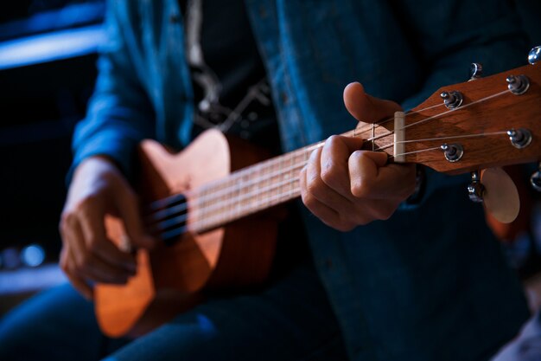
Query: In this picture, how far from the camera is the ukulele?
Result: About 75.5 cm.
